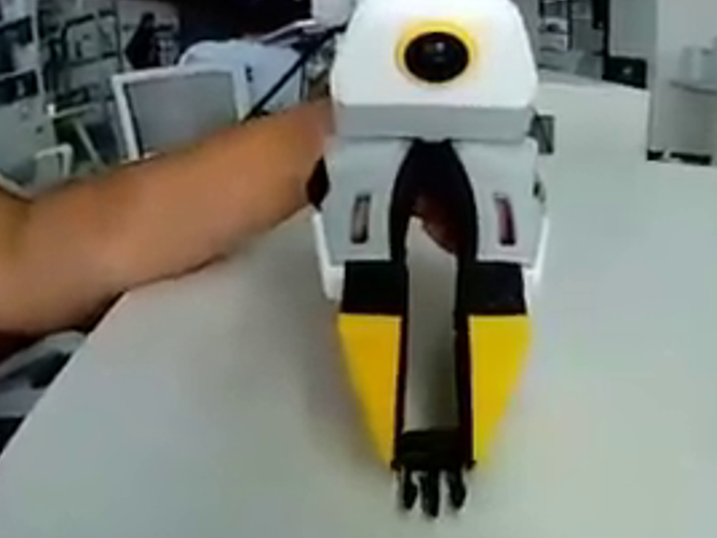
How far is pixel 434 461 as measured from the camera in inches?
6.48

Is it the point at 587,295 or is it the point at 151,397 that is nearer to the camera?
the point at 151,397

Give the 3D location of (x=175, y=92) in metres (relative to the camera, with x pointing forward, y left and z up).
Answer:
(1.585, 0.556, 0.546)

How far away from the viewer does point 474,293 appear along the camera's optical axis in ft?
0.60

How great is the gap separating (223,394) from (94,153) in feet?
15.87

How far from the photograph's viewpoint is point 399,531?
149 mm

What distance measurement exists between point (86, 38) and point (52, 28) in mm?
458

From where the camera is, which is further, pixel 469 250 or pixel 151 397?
pixel 151 397

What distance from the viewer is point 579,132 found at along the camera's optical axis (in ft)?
6.48

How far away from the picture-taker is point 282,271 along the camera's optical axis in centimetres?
34.3

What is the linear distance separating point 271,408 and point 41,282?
7.94 inches

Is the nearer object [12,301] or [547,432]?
[547,432]

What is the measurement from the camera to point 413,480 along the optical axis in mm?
164

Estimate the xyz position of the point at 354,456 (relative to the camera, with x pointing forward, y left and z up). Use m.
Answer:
(0.181, 0.002, -0.062)

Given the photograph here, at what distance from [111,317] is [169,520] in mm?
181

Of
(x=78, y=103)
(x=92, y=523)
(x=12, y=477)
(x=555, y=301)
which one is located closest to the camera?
(x=92, y=523)

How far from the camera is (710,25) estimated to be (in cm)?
376.4

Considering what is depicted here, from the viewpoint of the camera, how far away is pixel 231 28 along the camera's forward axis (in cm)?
578.0

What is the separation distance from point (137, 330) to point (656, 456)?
25.6 centimetres

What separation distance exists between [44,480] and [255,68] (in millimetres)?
1502

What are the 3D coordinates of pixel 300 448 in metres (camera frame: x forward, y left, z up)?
(0.187, 0.021, -0.061)

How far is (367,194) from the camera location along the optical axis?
0.657 feet

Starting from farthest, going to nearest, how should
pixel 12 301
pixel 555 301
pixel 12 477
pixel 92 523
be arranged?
pixel 12 301
pixel 555 301
pixel 12 477
pixel 92 523
